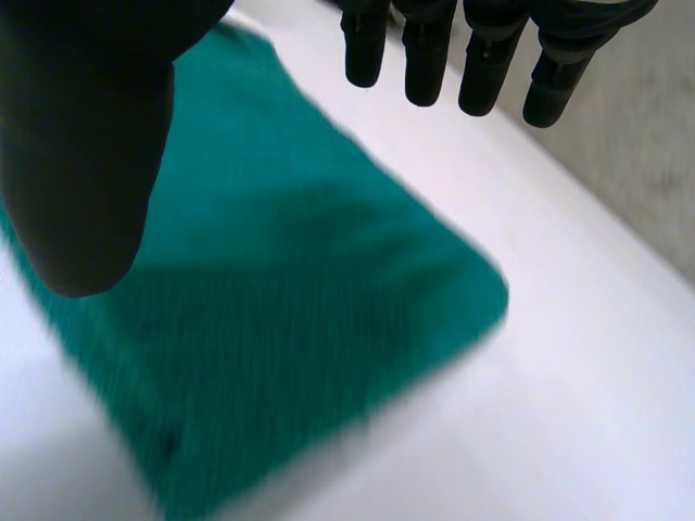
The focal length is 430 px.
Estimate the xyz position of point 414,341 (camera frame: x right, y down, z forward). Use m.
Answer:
(0.035, 0.042, 0.214)

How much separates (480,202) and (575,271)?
0.349 feet

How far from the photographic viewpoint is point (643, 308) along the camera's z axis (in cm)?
41.0

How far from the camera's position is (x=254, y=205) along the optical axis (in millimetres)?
223

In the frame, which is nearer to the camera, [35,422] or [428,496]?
[35,422]

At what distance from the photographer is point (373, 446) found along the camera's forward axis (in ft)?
0.55

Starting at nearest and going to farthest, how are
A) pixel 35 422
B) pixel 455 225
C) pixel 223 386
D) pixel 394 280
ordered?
pixel 35 422 < pixel 223 386 < pixel 394 280 < pixel 455 225

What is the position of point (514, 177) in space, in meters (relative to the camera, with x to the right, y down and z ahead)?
(0.194, -0.091, 0.486)

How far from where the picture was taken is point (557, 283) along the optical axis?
34.7 centimetres

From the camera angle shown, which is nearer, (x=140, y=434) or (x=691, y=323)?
(x=140, y=434)

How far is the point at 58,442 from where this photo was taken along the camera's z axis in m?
0.12

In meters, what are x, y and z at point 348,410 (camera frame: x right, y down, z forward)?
(0.002, 0.062, 0.171)

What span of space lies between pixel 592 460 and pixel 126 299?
23.9 cm

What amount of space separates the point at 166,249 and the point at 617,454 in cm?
26.1

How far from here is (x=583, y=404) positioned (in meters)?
0.25

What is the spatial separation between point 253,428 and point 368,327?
0.08m

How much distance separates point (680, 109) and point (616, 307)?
340 mm

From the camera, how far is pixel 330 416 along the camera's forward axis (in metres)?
0.17

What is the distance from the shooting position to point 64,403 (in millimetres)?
128

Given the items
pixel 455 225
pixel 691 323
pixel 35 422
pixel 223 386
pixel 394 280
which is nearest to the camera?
pixel 35 422

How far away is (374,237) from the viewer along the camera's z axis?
254 mm

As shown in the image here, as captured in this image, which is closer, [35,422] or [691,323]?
[35,422]

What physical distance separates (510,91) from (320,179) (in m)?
0.55
